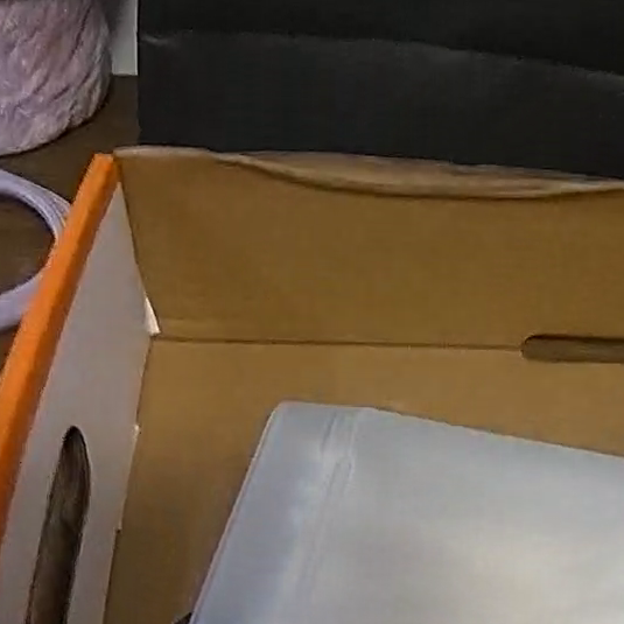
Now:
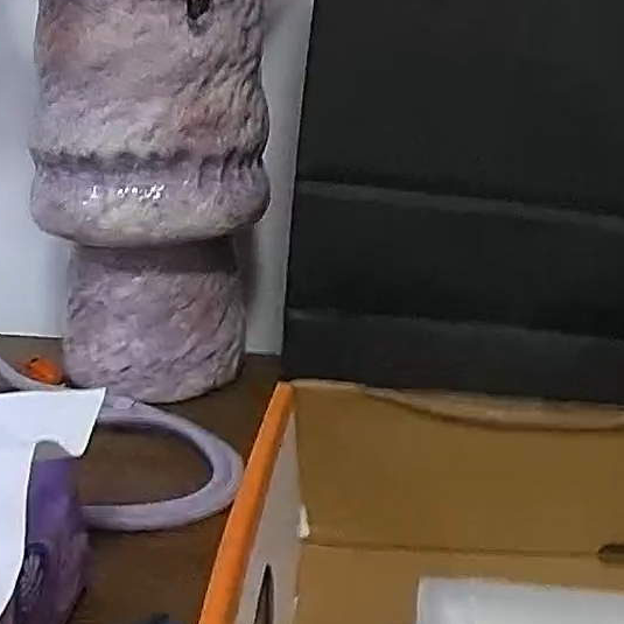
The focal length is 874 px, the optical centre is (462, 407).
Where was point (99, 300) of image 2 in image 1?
out of view
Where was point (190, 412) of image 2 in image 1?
[37, 165]
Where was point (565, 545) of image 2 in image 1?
[480, 337]
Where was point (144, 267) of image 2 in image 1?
out of view
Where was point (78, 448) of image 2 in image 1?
out of view
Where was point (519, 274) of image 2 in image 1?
out of view
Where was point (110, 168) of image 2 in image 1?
out of view
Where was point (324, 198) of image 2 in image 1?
out of view
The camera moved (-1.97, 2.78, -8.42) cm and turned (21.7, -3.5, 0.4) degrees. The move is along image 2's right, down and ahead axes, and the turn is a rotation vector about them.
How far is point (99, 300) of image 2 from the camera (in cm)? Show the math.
Match in image 1: out of view, so can't triangulate
Depth: about 44.0 cm
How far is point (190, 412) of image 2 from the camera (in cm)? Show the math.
Match in image 1: (37, 165)
Lens distortion: too large to triangulate
Depth: about 46.0 cm
